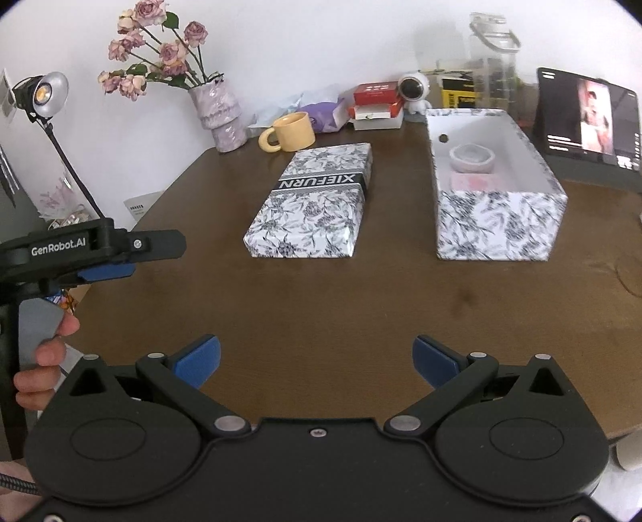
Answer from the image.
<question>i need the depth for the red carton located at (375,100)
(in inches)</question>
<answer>Along the camera's viewing axis, the red carton located at (375,100) is 25 in out.</answer>
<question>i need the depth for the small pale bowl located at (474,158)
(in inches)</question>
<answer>Along the camera's viewing axis, the small pale bowl located at (474,158) is 17 in out.</answer>
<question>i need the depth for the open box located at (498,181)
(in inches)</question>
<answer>Along the camera's viewing axis, the open box located at (498,181) is 15 in out.</answer>
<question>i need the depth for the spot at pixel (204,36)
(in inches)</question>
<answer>Along the camera's viewing axis, the spot at pixel (204,36) is 21 in out.</answer>
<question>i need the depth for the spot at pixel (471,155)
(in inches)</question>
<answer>Along the camera's viewing axis, the spot at pixel (471,155) is 18 in out.</answer>
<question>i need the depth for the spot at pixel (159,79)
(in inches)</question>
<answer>Along the camera's viewing axis, the spot at pixel (159,79) is 25 in out.</answer>
